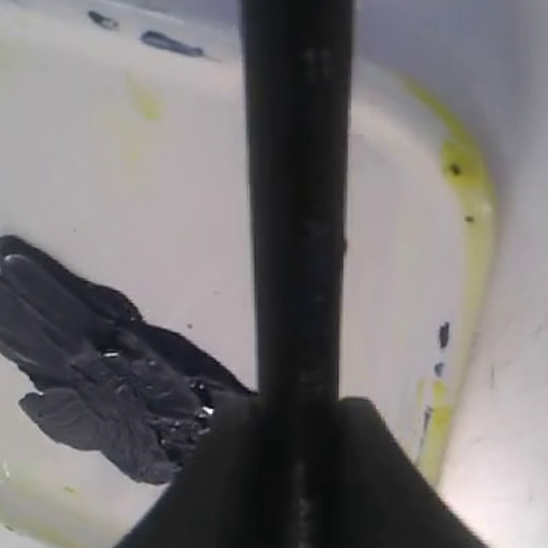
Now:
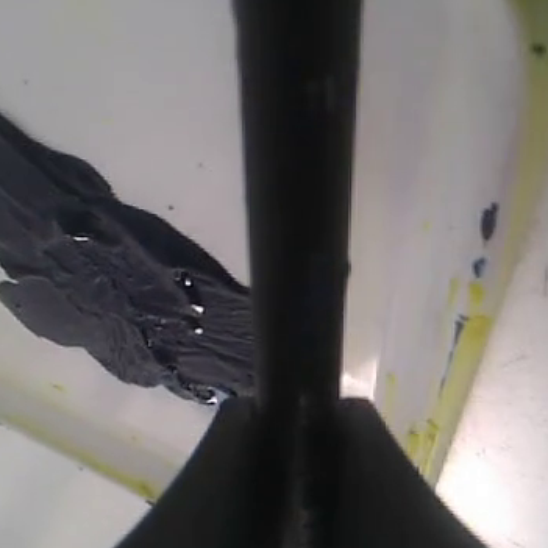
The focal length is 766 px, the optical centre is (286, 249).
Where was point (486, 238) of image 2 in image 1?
[442, 347]
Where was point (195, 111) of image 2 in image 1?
[215, 253]
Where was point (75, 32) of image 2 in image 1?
[120, 195]
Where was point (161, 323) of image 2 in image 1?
[175, 425]
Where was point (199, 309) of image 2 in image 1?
[209, 411]
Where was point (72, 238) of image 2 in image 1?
[102, 354]
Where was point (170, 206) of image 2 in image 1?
[190, 325]
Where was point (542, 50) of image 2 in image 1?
[472, 220]
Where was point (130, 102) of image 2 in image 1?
[161, 246]
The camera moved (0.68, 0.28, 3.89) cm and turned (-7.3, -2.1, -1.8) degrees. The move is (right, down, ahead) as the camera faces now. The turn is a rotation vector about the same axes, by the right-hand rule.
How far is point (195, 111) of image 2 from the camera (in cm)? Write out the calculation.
Match in image 1: (215, 253)
Lens distortion: small
With the camera's turn undone = (215, 253) rotated by (7.3, 2.1, 1.8) degrees = (244, 153)
Disparity in x = 244 - 195 = 49 px
Pixels from centre = 244 - 286 = -42 px
Depth = (focal length * move right - pixels from centre * move ahead) / disparity = (766 * 0.68 - (-42) * 3.89) / 49 = (520.88 - (-163.38)) / 49 = 684.26 / 49 = 14.0 cm
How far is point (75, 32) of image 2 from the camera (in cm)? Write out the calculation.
Match in image 1: (120, 195)
Lens distortion: small
With the camera's turn undone = (120, 195) rotated by (7.3, 2.1, 1.8) degrees = (150, 91)
Disparity in x = 150 - 75 = 75 px
Pixels from centre = 150 - 286 = -136 px
Depth = (focal length * move right - pixels from centre * move ahead) / disparity = (766 * 0.68 - (-136) * 3.89) / 75 = (520.88 - (-529.04)) / 75 = 1049.92 / 75 = 14.0 cm
